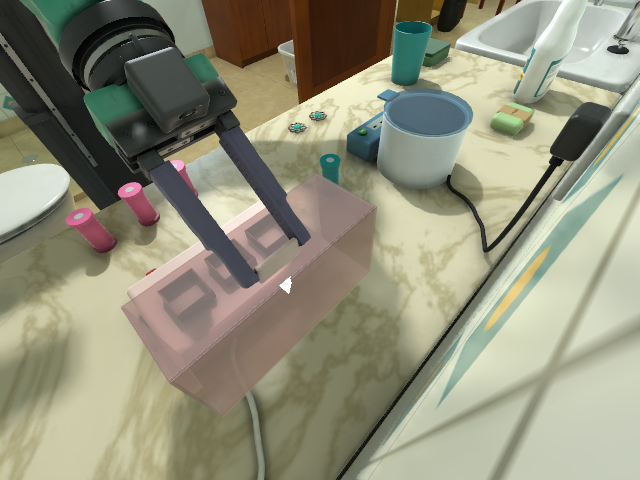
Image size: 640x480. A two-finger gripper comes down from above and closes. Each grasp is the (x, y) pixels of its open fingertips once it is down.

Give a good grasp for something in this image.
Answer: [[122, 213], [157, 196]]

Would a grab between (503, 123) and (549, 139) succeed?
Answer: No

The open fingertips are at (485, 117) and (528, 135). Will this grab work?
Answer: Yes

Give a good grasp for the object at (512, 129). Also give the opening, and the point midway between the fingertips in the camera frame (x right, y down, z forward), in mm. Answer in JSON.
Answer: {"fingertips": [[491, 116], [530, 129]], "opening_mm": 76, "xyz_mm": [376, -232, 604]}

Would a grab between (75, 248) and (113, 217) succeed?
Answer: Yes

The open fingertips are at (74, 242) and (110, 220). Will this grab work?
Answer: Yes

